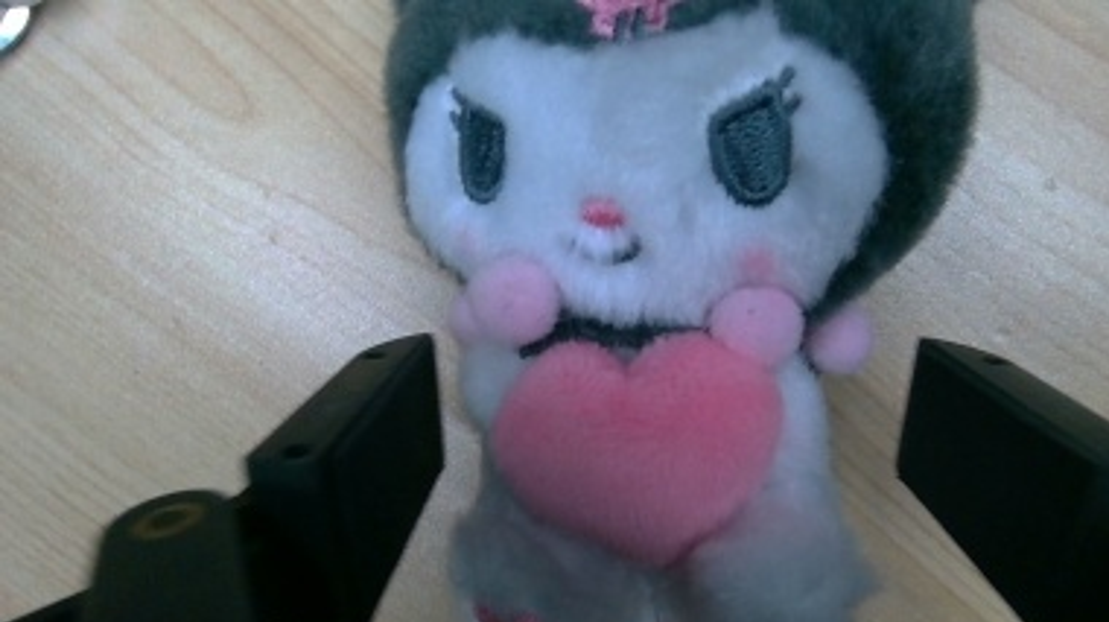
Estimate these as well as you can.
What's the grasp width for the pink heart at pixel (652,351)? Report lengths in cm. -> 2.7 centimetres
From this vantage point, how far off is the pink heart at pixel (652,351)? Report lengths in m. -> 0.066 metres
